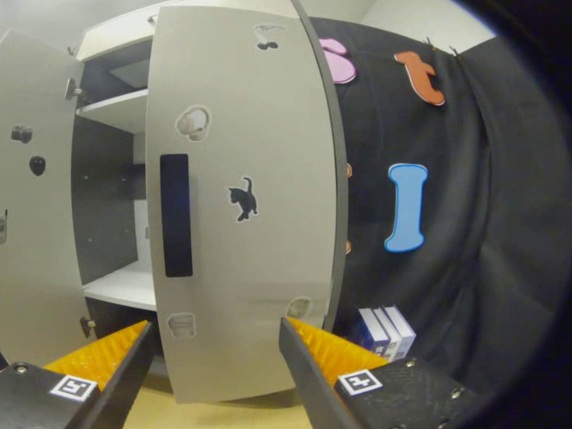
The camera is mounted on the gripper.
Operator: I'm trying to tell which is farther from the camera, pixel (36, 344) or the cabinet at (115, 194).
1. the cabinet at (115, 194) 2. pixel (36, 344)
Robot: 1. the cabinet at (115, 194)
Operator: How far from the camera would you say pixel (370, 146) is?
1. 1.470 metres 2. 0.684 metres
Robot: 2. 0.684 metres
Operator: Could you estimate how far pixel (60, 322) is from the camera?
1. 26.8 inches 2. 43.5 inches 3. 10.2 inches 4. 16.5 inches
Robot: 3. 10.2 inches
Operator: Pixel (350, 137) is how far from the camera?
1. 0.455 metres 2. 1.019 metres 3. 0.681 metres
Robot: 3. 0.681 metres
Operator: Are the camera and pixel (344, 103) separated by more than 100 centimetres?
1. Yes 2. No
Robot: 2. No
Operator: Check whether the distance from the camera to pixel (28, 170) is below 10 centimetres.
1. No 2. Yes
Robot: 1. No
